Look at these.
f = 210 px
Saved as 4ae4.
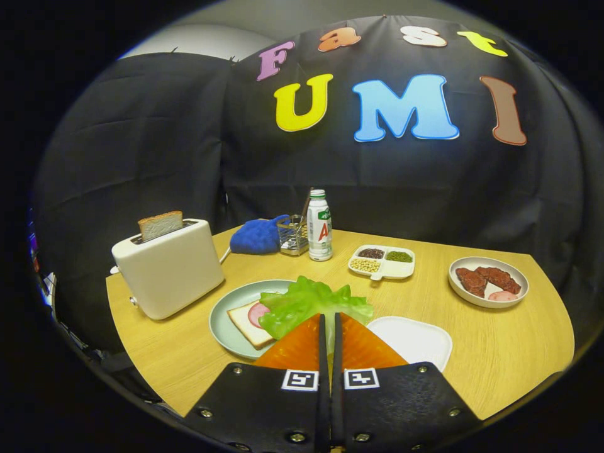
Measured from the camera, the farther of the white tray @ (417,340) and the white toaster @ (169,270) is the white toaster.
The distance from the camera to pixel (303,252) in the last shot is 61.3cm.
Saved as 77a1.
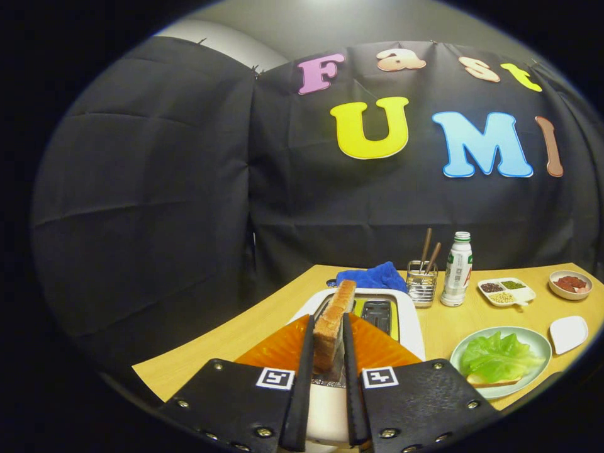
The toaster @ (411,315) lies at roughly 15.6cm from the camera.
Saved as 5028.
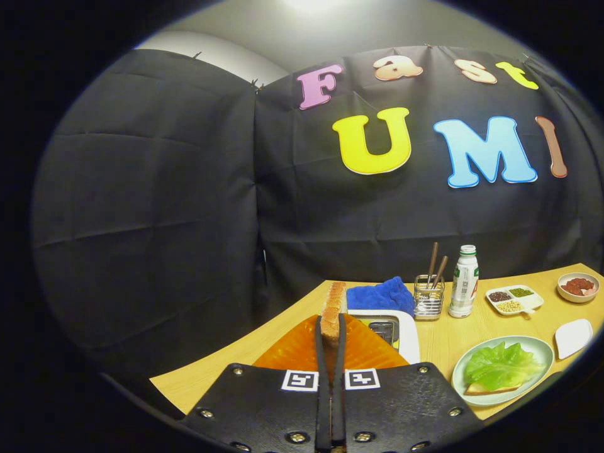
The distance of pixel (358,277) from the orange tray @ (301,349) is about 72.7cm.
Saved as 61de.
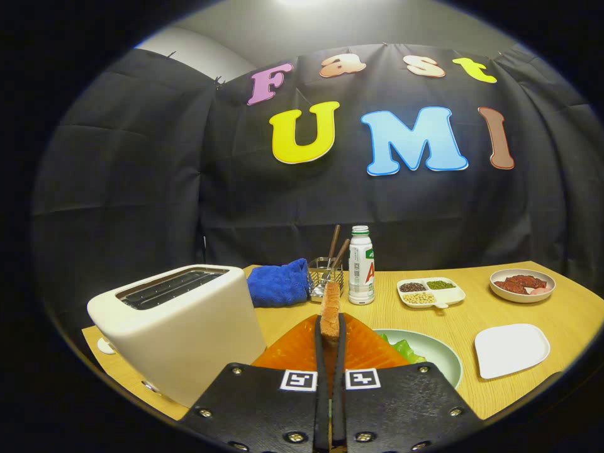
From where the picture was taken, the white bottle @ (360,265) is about 42.8cm away.
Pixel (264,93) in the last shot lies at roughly 82.3cm from the camera.
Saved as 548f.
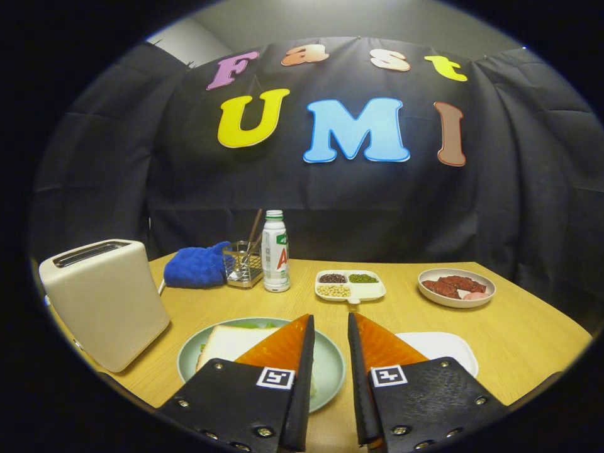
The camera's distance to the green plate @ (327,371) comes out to 18.8cm.
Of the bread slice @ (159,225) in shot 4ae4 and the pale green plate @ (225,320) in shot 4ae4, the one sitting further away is the bread slice.
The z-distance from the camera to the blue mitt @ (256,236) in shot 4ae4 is 62.5cm.
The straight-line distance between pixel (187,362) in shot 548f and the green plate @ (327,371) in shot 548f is 17.9cm.
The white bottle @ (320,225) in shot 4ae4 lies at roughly 51.3cm from the camera.
